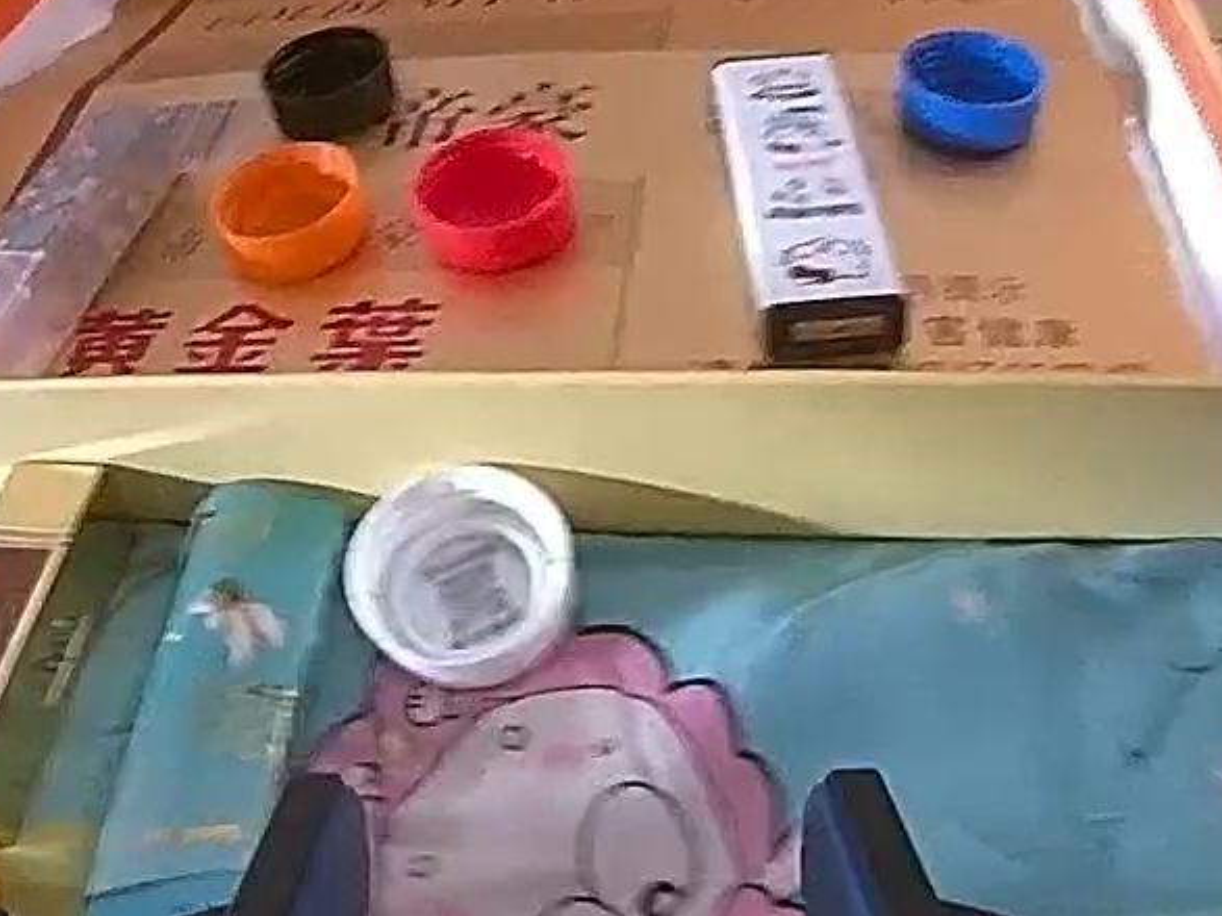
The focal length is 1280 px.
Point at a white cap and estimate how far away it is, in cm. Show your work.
Pixel: (459, 573)
Endpoints: (344, 578), (577, 578)
Size in the image = 577 - 344 = 233 px
True size: about 3.4 cm
Distance from the camera = focal length * true size / size in the image = 1280 * 3.4 / 233 = 18.7 cm
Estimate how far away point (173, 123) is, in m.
0.288
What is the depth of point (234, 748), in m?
0.165
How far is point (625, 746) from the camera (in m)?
0.168
